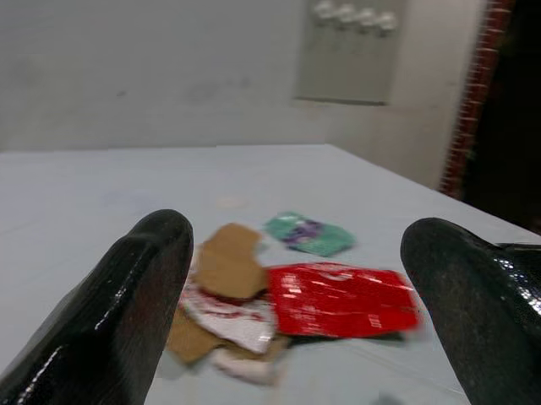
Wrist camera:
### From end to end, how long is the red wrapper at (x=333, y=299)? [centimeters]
~10.9 centimeters

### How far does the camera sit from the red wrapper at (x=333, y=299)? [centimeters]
~26.8 centimeters

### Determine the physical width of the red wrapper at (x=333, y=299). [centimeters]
~5.9 centimeters

